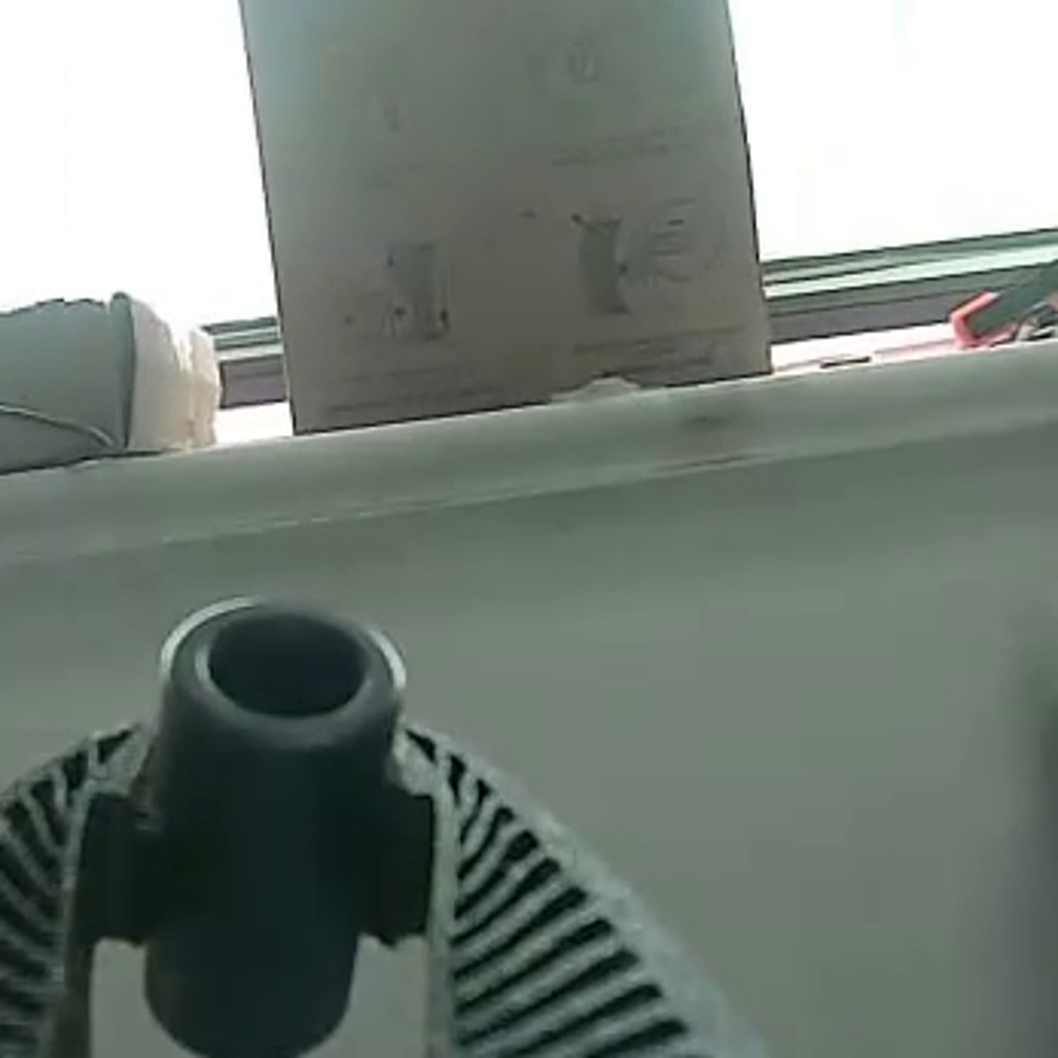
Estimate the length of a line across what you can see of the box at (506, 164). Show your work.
True size ≈ 18.2 cm
Edges: (267, 196), (742, 134)
Size in pixels = √((742 - 267)² + (196 - 134)²) = 479 px
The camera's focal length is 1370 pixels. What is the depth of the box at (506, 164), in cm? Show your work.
Depth = focal length · true size / size in pixels = 1370 · 18.2 / 479 = 52.1 cm
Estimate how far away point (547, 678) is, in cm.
48.1
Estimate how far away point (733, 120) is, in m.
0.52
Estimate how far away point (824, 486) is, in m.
0.49
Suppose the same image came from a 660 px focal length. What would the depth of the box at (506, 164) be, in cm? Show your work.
Depth = focal length · true size / size in pixels = 660 · 18.2 / 479 = 25.1 cm
